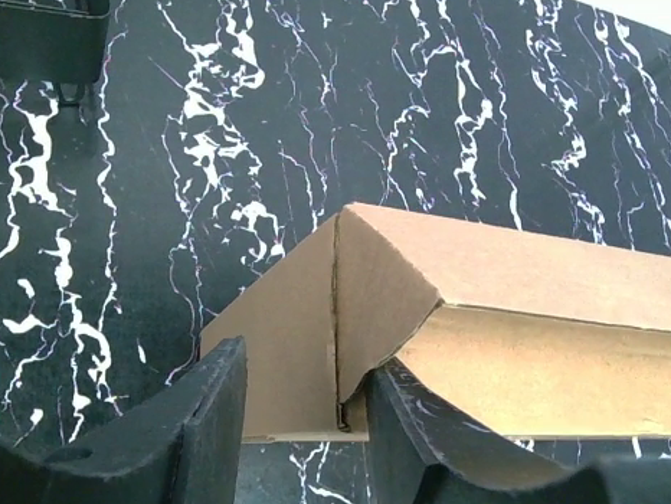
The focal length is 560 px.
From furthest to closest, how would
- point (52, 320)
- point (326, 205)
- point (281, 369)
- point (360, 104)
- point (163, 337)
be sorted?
point (360, 104)
point (326, 205)
point (163, 337)
point (52, 320)
point (281, 369)

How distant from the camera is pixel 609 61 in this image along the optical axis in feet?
2.063

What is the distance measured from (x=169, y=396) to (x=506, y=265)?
88 millimetres

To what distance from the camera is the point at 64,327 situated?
0.288 meters

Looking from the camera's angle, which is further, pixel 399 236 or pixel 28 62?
pixel 28 62

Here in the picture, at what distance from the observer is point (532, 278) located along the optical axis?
0.464 ft

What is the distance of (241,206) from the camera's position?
363 mm

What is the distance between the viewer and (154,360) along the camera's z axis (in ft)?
0.987

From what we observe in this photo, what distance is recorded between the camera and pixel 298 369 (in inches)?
6.45

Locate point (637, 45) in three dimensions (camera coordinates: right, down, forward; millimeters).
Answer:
(346, -237, 668)

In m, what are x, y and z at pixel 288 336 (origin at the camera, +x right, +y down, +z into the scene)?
(-0.015, 0.026, 0.173)

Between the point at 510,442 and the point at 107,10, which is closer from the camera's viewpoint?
the point at 510,442

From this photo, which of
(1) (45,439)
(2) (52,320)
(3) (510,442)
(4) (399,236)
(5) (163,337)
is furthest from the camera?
(5) (163,337)

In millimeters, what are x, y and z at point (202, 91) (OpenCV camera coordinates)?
(-91, -109, 386)

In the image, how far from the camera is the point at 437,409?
0.317 feet

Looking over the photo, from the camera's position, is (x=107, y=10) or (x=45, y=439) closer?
(x=45, y=439)

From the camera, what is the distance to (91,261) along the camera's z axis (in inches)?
12.13

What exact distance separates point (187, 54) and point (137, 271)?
16.7 centimetres

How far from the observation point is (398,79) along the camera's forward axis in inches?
18.62

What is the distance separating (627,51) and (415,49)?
30.7cm

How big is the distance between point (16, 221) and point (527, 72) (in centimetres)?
46.6

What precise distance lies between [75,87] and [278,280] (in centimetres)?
23.6

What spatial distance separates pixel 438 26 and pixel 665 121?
0.292 m
